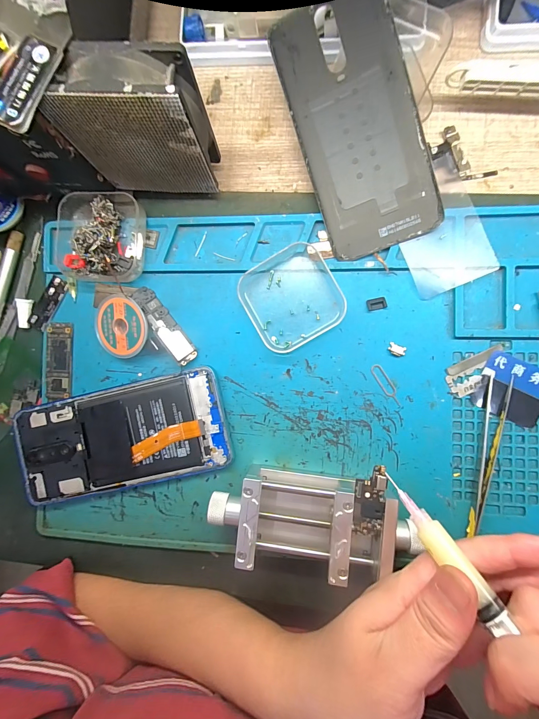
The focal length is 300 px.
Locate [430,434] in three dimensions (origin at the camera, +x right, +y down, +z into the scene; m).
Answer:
(0.112, 0.052, 0.212)

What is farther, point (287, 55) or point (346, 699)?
point (287, 55)

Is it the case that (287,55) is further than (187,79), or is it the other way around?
(287,55)

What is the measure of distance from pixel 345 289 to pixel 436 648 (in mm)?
198

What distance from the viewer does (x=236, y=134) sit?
0.23 m

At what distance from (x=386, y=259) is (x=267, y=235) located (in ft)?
0.28

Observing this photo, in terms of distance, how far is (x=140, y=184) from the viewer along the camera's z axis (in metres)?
0.23

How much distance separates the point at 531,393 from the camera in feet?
0.67

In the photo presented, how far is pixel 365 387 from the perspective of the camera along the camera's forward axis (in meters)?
0.22

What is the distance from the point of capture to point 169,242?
0.762 ft

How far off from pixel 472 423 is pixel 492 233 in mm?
131

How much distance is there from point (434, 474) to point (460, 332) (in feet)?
0.33

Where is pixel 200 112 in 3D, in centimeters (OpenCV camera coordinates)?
(-4.0, -14.3, 17.6)

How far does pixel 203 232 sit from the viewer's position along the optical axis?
23.2 cm

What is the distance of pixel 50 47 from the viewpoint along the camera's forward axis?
0.14m

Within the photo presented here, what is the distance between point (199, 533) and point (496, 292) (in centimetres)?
27.6

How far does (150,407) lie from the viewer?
0.23 meters

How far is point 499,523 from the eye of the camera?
0.675 ft

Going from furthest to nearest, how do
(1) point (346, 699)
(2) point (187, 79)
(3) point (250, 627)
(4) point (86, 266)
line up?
(4) point (86, 266), (3) point (250, 627), (2) point (187, 79), (1) point (346, 699)

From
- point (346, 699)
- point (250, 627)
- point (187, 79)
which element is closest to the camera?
point (346, 699)

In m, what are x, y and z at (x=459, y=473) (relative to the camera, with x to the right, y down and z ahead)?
(0.131, 0.078, 0.210)

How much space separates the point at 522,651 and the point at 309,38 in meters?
0.34

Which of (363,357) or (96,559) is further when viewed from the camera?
(96,559)
